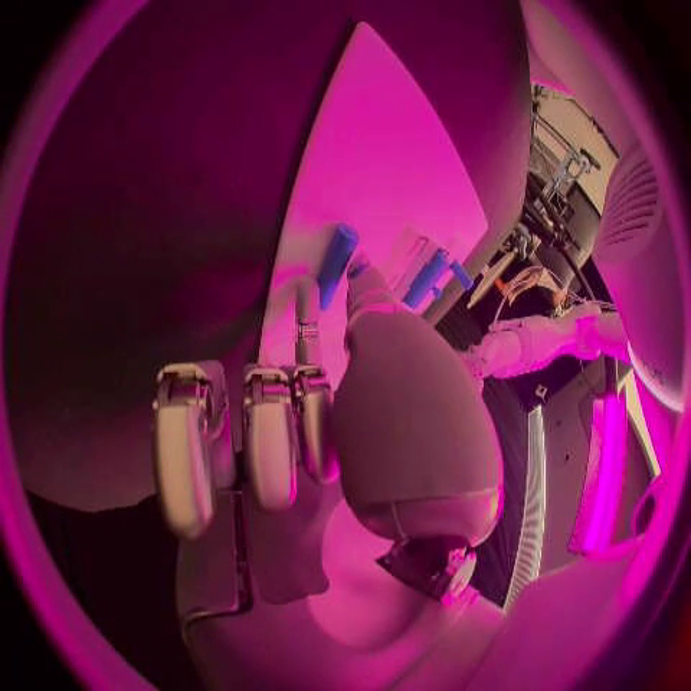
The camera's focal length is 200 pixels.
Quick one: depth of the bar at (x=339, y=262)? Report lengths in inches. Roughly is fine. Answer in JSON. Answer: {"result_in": 4}
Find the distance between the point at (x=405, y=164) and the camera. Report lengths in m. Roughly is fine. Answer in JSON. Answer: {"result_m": 0.10}
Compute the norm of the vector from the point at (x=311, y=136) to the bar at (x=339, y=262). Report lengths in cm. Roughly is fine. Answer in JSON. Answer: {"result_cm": 6}
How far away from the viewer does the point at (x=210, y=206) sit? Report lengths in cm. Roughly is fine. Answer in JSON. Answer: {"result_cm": 6}
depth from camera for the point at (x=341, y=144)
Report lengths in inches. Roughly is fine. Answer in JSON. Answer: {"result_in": 3}
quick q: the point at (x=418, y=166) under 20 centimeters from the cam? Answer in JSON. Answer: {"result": true}
